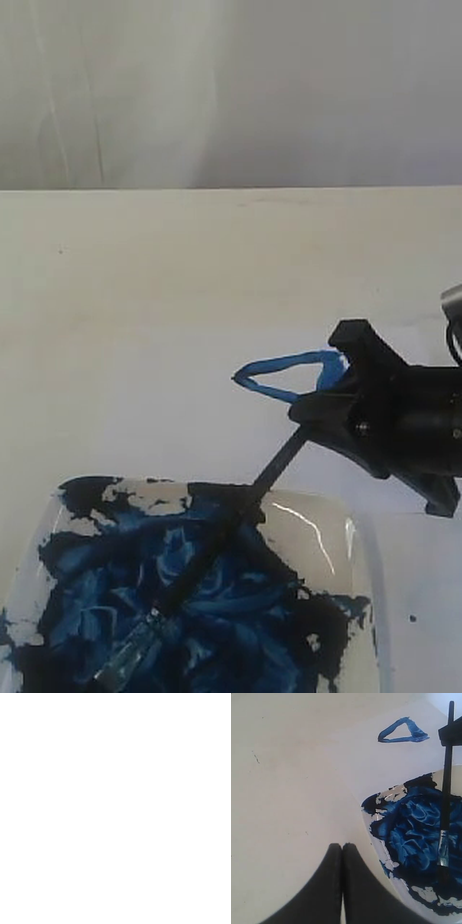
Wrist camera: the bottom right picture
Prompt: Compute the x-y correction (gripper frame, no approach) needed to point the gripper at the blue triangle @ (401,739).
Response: Just 0.136 metres to the right and 0.009 metres up.

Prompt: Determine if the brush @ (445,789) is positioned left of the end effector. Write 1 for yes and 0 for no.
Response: 0

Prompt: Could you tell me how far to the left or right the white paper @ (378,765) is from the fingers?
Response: 0.077 metres to the right.

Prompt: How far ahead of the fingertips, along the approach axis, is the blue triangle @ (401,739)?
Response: Something like 0.425 metres.

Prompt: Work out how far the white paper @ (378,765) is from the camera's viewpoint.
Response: The camera is 0.473 metres from the white paper @ (378,765).

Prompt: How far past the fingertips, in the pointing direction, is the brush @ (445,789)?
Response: 0.297 metres.

